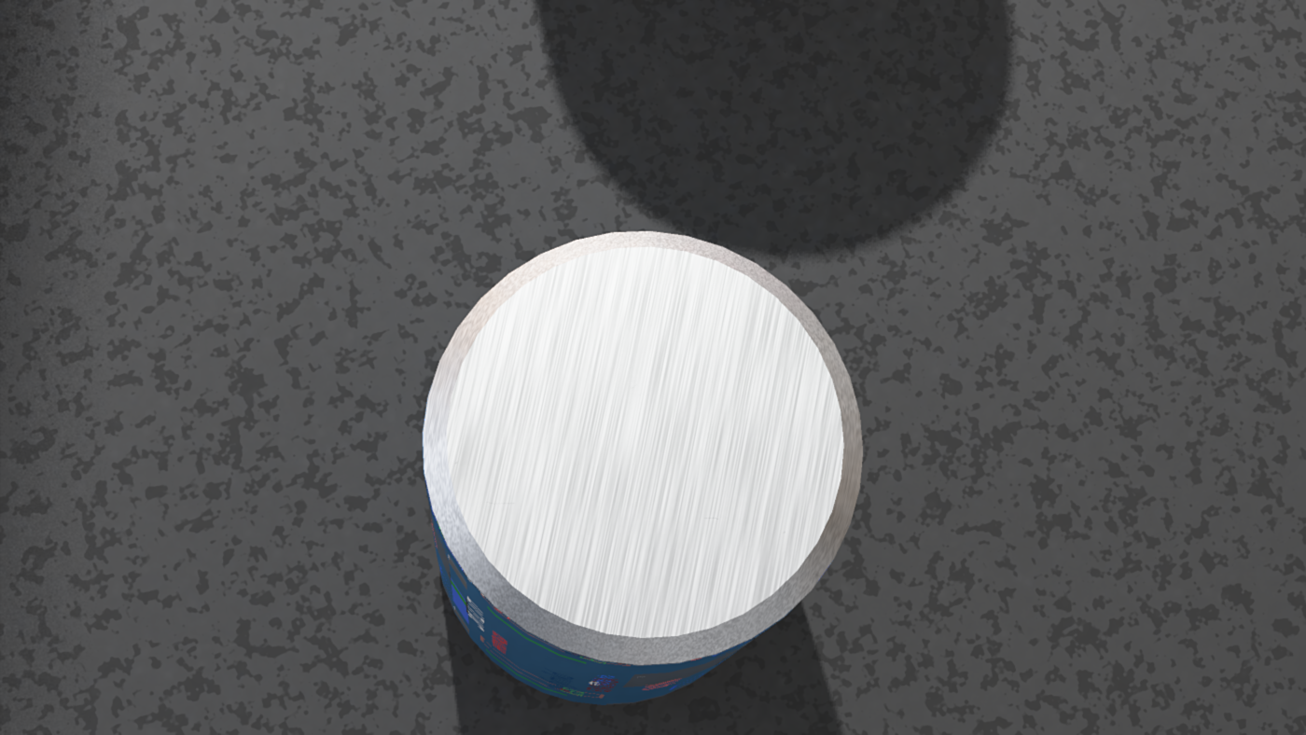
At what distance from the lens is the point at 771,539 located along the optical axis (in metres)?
0.330

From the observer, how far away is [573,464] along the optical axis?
1.082 ft

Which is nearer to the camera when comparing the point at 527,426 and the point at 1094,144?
the point at 527,426

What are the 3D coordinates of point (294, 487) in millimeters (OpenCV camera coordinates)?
(-78, 26, 435)

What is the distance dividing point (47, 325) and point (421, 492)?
0.294 ft

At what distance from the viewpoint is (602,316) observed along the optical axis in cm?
33.6

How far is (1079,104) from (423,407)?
169 mm

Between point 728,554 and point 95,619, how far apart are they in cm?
16.4

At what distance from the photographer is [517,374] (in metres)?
0.332

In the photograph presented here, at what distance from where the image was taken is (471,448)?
1.079 ft

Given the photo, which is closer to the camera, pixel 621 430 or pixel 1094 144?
pixel 621 430

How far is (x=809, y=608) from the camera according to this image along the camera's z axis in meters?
0.439

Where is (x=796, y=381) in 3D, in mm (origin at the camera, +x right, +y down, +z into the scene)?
(24, 2, 336)

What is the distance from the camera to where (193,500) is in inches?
17.03

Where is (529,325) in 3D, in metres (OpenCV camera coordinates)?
(-0.021, -0.007, 0.334)

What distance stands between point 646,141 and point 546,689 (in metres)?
0.129

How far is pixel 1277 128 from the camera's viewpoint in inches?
18.66

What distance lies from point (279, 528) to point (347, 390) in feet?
0.110

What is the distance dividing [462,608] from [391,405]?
0.215 ft

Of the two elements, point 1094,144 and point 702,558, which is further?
point 1094,144

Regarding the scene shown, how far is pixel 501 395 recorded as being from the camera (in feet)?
1.087
